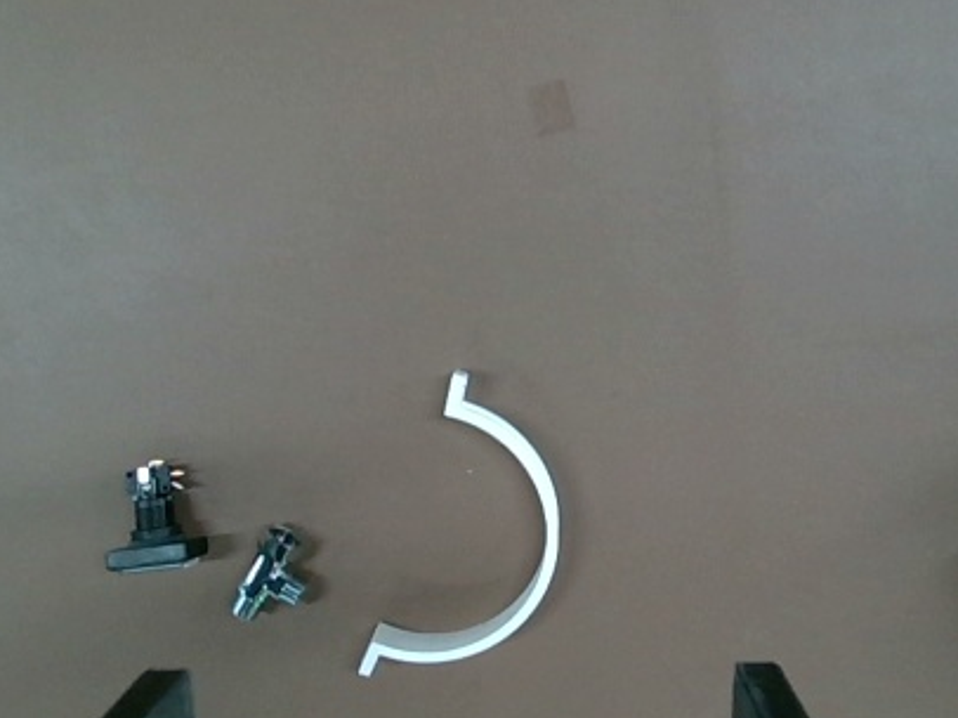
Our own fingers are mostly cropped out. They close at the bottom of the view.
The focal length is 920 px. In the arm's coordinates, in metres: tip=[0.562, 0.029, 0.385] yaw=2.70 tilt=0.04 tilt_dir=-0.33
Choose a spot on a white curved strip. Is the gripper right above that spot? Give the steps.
White curved strip: pixel (395, 643)
Where the gripper would land: (536, 383)
Offset right in the image: about -0.089 m
Offset up in the image: about -0.160 m
Image right, in the arm's axes = (cos(yaw), sin(yaw)) = (cos(2.70), sin(2.70)) = (-0.904, 0.427)
Image up, in the arm's axes = (-sin(yaw), cos(yaw)) = (-0.427, -0.904)
Move = offset right * image right + offset up * image up = -0.089 * (-0.904, 0.427) + (-0.160) * (-0.427, -0.904) = (0.149, 0.107) m
Goal = tip + move = (0.562, 0.029) + (0.149, 0.107) = (0.711, 0.136) m
Distance to move = sqrt(0.149^2 + 0.107^2) = 0.183 m
Lined up (within 0.02 m)? 0.183 >= 0.02, so no
